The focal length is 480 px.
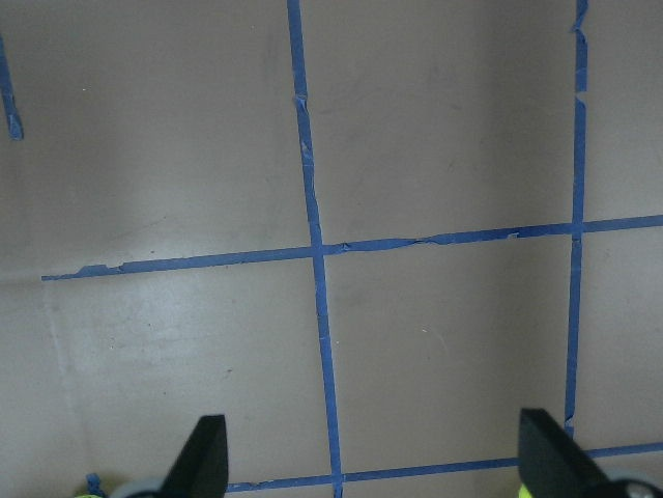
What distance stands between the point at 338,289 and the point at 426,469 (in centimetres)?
21.3

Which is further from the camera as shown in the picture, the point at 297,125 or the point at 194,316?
the point at 194,316

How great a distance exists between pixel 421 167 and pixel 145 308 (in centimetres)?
28.0

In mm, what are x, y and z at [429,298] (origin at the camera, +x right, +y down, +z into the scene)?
(89, 46, 449)

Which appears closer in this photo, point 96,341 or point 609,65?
point 609,65

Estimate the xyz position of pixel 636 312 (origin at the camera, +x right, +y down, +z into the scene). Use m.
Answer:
(0.289, 0.061, 0.459)

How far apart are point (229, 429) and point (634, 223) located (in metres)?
0.428

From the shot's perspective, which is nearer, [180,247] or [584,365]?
[180,247]

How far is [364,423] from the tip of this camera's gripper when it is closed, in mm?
338

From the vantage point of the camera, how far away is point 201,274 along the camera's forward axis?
1.435 feet

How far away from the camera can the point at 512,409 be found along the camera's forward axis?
0.479 m

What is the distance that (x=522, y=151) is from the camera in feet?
1.380

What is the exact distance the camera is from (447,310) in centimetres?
45.2

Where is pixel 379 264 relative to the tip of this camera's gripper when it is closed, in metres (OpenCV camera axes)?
(0.030, -0.044, 0.280)

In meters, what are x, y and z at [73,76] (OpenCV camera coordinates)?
(-0.215, -0.142, 0.396)

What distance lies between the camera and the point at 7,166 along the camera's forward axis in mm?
410

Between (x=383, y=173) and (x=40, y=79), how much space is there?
0.296 meters

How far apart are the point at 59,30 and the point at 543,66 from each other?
15.71 inches

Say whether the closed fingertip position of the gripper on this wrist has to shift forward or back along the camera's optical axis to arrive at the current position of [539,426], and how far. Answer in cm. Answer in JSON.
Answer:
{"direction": "back", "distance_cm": 2.9}

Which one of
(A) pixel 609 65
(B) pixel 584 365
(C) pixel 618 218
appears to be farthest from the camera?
(B) pixel 584 365

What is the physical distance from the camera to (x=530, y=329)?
1.507ft

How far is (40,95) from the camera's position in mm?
398

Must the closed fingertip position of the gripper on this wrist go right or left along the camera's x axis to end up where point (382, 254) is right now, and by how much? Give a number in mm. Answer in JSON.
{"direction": "right", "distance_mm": 33}

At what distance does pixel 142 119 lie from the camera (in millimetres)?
405

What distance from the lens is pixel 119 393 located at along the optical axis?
0.462 m

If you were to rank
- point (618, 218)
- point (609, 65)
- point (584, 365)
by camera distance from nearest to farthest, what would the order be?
point (609, 65)
point (618, 218)
point (584, 365)

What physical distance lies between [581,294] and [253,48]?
368 millimetres
